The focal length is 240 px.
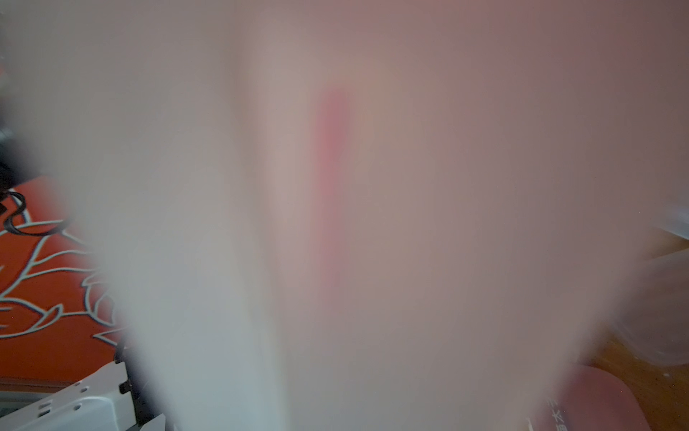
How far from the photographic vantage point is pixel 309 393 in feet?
0.47

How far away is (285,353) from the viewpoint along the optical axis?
183 millimetres

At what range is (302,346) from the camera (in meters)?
0.18

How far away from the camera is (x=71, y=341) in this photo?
524mm

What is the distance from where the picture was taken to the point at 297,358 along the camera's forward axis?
0.266 feet

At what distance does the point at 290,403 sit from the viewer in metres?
0.07

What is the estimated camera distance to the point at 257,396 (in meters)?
0.19

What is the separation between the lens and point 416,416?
176mm

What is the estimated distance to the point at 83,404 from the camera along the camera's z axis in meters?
0.24
